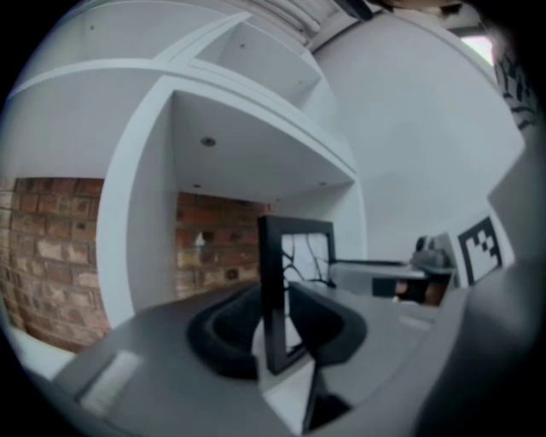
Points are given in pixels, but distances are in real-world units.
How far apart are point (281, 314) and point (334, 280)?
2.85 inches

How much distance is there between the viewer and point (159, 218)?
0.320 feet

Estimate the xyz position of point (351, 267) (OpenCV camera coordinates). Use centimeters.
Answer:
(8.0, 5.2, 11.9)

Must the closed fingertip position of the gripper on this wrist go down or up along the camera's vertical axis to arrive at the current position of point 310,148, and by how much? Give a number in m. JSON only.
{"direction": "up", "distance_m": 0.127}

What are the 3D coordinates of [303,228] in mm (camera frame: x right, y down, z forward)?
(28, 10, 123)

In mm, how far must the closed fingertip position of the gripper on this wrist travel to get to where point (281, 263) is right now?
22

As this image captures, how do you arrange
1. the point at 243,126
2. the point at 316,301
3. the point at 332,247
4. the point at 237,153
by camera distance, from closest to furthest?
1. the point at 316,301
2. the point at 243,126
3. the point at 237,153
4. the point at 332,247

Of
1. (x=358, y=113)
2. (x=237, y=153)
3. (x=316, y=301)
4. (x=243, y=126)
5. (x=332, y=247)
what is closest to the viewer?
(x=316, y=301)

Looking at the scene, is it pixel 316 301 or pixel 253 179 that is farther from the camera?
pixel 253 179

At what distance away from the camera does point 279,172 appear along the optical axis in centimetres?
17.8

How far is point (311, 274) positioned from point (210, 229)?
0.980ft

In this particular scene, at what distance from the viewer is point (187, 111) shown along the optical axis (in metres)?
0.066

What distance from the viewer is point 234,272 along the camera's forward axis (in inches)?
14.00

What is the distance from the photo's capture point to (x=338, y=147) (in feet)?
0.549

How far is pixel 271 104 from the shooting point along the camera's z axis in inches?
3.69

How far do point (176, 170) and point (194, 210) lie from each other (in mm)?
190

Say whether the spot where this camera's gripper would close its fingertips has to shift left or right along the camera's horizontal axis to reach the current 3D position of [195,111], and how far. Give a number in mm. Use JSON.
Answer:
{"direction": "left", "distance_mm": 65}

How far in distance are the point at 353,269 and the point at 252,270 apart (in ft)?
1.099

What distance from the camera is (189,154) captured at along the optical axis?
0.117m

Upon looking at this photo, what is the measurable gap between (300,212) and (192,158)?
239mm

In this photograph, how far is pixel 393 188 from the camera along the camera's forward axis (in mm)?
382

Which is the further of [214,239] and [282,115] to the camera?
[214,239]

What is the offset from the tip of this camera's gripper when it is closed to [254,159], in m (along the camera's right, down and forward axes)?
(-0.031, -0.122, 0.032)

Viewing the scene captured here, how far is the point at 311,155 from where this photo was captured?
0.136 meters

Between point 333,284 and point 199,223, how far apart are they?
33.2 cm

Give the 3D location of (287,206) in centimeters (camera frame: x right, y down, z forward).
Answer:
(3.3, -3.2, 33.9)

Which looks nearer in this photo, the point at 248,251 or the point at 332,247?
the point at 332,247
